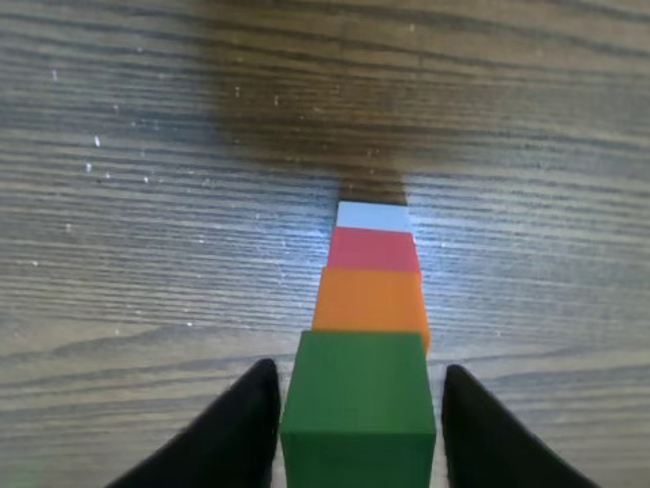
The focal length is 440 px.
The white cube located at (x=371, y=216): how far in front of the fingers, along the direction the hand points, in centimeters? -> 6.8
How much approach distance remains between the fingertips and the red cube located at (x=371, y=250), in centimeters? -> 4.0
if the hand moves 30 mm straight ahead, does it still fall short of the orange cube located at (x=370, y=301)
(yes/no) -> No
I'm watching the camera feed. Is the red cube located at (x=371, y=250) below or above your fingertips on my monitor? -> Above
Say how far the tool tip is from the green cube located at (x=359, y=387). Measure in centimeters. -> 1.7
